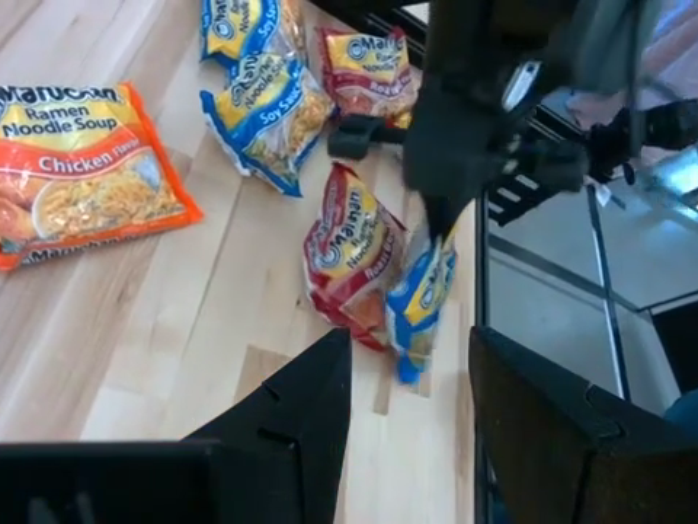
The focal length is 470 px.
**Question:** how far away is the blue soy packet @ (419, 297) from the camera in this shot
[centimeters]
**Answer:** The depth is 37.1 centimeters.

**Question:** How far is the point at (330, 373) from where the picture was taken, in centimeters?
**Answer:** It's about 7.9 centimeters away.

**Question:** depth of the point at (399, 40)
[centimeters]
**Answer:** Its depth is about 52.5 centimeters.

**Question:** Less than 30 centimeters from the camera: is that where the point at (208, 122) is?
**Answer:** No.

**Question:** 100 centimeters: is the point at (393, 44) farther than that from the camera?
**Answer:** No.

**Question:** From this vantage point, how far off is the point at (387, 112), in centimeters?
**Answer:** Approximately 50.9 centimeters.

